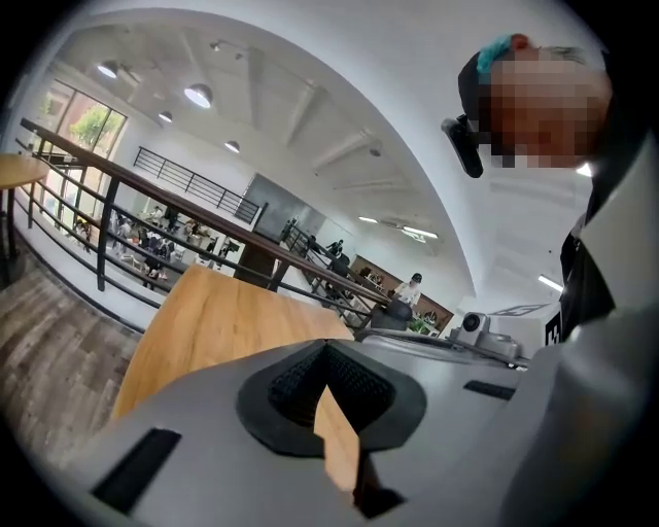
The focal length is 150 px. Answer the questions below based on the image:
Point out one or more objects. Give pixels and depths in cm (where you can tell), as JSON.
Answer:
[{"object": "railing", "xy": [124, 206]}, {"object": "tabletop", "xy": [227, 329], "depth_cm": 45.7}]

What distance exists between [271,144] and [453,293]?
25.032ft

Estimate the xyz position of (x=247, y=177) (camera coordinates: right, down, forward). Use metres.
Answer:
(-2.964, -3.191, 4.954)

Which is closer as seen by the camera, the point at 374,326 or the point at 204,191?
the point at 374,326

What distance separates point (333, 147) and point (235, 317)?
4614 millimetres

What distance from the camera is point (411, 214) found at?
4.260 m

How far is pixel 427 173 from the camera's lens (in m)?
1.077

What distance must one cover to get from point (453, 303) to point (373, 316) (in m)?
3.779

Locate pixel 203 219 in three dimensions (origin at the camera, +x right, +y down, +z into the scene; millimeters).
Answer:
(-682, -241, 703)

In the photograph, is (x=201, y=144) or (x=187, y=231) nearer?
(x=201, y=144)

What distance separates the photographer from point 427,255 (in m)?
4.588

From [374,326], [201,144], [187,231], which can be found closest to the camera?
[374,326]

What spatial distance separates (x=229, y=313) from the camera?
532 mm

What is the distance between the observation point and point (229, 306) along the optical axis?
1.856ft

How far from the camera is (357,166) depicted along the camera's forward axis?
376.0 centimetres

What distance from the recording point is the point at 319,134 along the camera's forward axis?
332.5cm

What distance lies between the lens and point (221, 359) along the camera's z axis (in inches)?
13.82

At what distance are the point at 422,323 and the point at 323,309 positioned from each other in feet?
4.063
